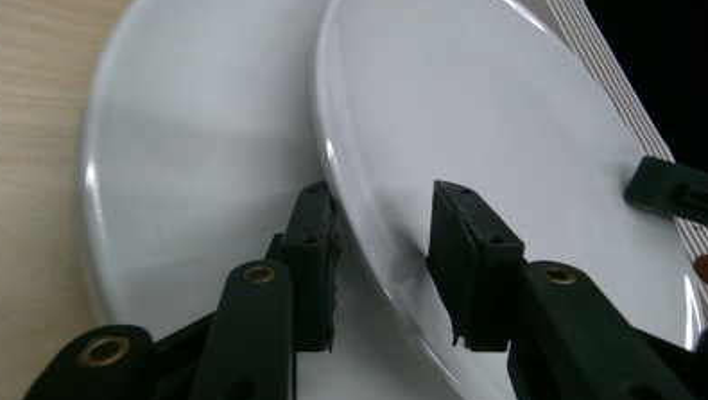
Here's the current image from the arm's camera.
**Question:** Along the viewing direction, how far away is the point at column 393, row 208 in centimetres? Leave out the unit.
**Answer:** 12.0

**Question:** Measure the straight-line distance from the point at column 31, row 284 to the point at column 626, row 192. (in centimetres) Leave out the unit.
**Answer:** 24.1

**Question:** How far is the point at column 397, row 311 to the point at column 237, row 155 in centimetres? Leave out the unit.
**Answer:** 5.5

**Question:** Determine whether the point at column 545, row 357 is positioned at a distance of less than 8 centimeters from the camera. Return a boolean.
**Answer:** True

